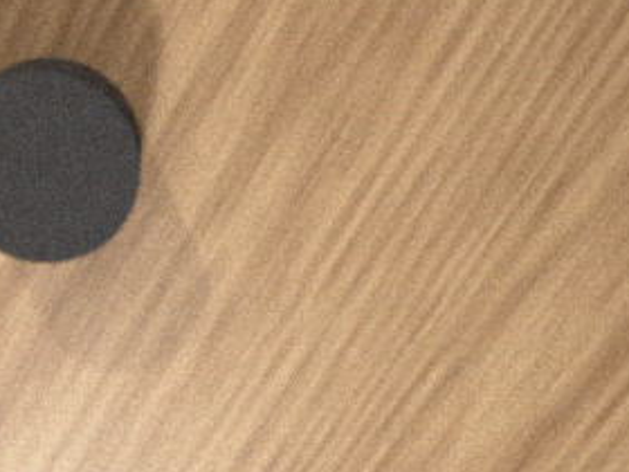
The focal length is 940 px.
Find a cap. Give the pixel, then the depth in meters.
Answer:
[46, 160], 0.195 meters

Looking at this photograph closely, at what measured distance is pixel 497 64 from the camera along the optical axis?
227 mm

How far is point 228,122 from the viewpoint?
0.22 m

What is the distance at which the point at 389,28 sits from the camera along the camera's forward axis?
22.0 cm

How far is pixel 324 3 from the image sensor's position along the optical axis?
21.6cm
